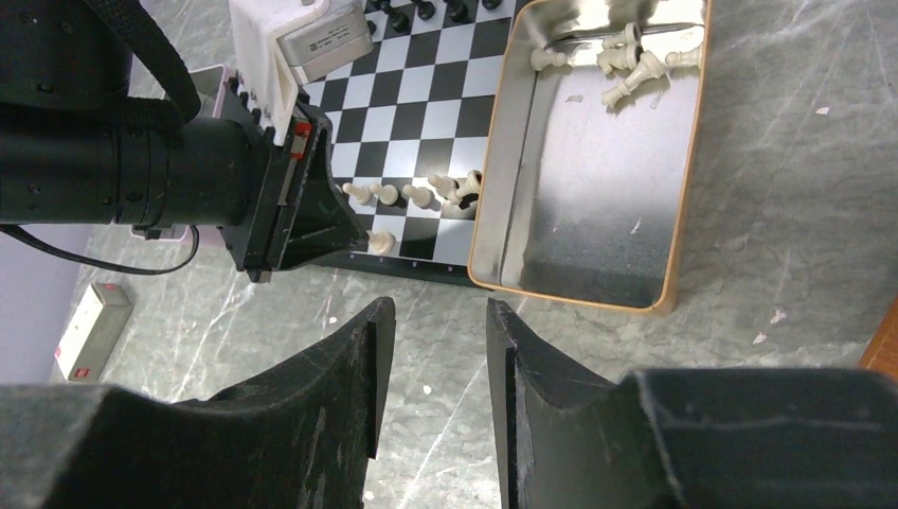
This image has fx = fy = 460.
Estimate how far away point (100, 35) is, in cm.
16.3
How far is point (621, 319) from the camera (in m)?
0.283
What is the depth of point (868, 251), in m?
0.230
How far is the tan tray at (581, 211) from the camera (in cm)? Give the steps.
True size ≈ 12.4 cm
Edge pixels: (490, 132), (689, 157)
Size in pixels = sqrt((689 - 490)^2 + (157 - 132)^2) = 201 px
Depth = focal length * true size / size in pixels = 460 * 12.4 / 201 = 28.4 cm
